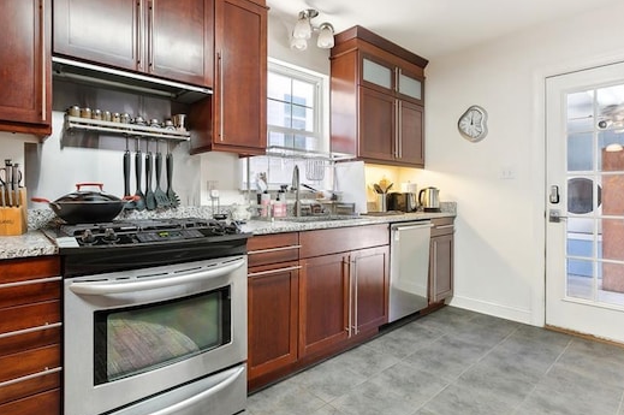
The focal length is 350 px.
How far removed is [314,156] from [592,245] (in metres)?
2.35

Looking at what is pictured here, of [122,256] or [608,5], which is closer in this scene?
[122,256]

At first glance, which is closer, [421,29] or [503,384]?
[503,384]

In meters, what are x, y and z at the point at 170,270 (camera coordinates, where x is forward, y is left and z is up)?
(1.56, 0.63, -0.28)

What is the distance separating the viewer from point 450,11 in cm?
276

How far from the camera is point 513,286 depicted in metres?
3.24

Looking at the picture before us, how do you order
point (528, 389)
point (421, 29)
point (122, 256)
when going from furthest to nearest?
point (421, 29) > point (528, 389) > point (122, 256)

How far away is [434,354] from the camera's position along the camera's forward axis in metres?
2.51

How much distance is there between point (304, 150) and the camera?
282cm

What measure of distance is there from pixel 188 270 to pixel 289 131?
177 centimetres

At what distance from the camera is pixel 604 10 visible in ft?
8.97

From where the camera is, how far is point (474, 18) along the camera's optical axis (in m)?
2.88

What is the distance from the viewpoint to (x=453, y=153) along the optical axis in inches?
142

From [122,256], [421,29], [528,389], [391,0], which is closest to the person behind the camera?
[122,256]

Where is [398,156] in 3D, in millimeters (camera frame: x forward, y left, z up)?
(3471, -851, 504)

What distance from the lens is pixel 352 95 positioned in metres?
3.08

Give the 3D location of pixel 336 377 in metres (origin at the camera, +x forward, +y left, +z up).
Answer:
(2.19, -0.14, -1.03)

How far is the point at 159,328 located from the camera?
158 cm

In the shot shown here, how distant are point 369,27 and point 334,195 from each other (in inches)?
59.3

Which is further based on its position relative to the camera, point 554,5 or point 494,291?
point 494,291

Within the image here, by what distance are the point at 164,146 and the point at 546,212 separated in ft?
10.2

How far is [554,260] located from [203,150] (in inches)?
117

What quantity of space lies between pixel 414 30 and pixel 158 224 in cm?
270
